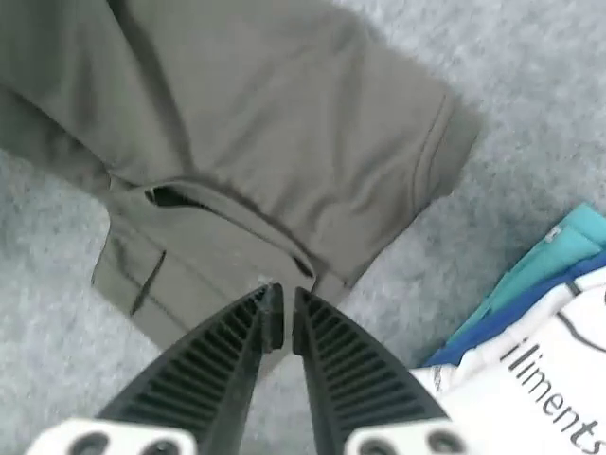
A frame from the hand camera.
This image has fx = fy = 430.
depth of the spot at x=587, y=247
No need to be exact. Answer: 231 mm
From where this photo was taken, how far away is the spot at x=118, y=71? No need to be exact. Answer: 233 mm
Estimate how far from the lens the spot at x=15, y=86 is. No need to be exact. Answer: 227 mm
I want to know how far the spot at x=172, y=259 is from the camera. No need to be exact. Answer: 247 mm
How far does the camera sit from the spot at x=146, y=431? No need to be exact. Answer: 72 mm
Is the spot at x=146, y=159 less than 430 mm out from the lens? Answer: yes
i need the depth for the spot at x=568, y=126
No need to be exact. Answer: 264 mm
